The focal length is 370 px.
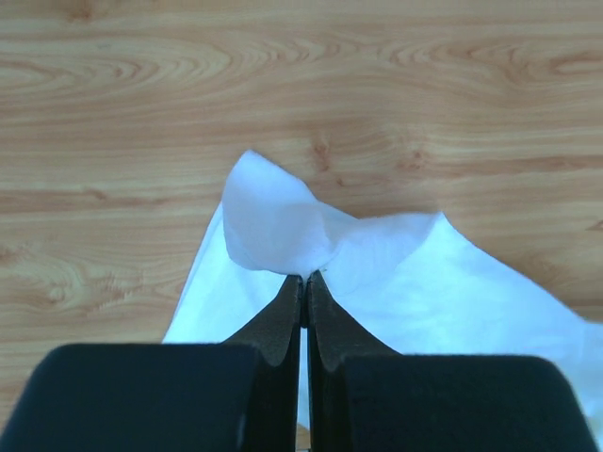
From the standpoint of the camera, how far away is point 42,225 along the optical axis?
33.8cm

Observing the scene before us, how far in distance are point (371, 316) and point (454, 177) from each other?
15.4 cm

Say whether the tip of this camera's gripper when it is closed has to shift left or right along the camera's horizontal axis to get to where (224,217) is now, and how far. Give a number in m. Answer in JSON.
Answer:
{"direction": "left", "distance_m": 0.075}

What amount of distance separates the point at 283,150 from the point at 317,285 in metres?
0.242

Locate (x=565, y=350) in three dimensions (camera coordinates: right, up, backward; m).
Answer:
(0.250, -0.118, -0.352)

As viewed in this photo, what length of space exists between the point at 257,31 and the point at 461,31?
0.192m

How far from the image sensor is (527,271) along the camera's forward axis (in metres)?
0.356

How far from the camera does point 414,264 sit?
1.117 feet

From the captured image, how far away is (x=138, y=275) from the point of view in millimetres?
343

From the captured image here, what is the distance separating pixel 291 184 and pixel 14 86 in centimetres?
26.8

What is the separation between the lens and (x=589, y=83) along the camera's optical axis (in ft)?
1.151

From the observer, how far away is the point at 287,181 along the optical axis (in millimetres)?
338

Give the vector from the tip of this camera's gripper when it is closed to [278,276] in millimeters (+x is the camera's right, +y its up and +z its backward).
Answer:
(-26, -24, -191)

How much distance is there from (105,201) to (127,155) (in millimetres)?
48

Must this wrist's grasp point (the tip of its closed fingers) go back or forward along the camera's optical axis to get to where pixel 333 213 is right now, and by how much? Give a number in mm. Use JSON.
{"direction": "forward", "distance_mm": 192}

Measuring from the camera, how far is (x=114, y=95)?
336mm

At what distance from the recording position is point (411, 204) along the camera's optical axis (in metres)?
0.349

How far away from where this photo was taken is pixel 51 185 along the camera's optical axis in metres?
0.337

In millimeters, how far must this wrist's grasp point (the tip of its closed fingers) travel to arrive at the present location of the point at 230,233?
201

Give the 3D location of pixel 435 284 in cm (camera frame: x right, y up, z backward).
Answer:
(12.0, -5.3, -34.3)

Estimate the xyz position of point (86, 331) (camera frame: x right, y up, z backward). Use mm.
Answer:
(-209, -98, -343)

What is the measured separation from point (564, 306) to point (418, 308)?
143 millimetres
